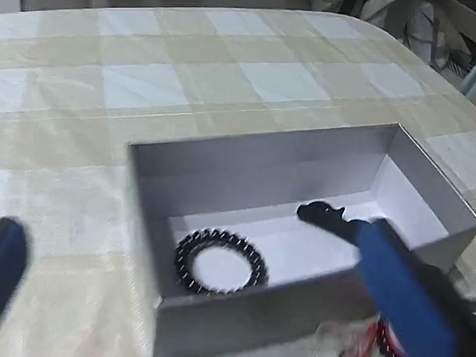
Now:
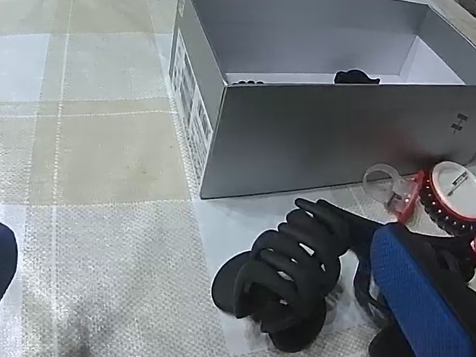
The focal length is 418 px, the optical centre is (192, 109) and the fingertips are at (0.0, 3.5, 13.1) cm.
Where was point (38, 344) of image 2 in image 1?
out of view
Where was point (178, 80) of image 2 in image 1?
[131, 239]
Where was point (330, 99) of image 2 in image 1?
[268, 289]
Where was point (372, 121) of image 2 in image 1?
[324, 288]
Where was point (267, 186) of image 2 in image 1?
[218, 349]
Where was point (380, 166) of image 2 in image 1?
[333, 320]
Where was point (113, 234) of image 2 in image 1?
out of view
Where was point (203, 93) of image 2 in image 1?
[147, 280]
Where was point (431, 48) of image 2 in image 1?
[401, 169]
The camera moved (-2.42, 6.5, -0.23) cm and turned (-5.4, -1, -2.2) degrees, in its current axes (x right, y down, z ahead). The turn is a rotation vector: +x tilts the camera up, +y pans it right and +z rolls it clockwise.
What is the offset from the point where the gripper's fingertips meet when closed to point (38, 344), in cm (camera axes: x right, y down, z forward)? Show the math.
Same point in image 1: out of view, so can't triangulate
Estimated depth ~ 12.4 cm
Right of the camera ~ -5.5 cm
Down from the camera ~ 8.4 cm
From the fingertips = (right, down, depth) - fingertips = (-5.5, 8.4, 12.4) - (0.0, 3.5, 13.1) = (-5.5, 4.9, -0.7) cm
Between the fingers? no
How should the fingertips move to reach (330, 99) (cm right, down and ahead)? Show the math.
Same point in image 1: (268, 289)
Lens distortion: too large to triangulate
Estimated depth ~ 16.0 cm
Right of the camera ~ 5.5 cm
Down from the camera ~ -0.4 cm
From the fingertips = (right, down, depth) - fingertips = (5.5, -0.4, 16.0) - (0.0, 3.5, 13.1) = (5.5, -3.9, 2.9) cm
Between the fingers? no
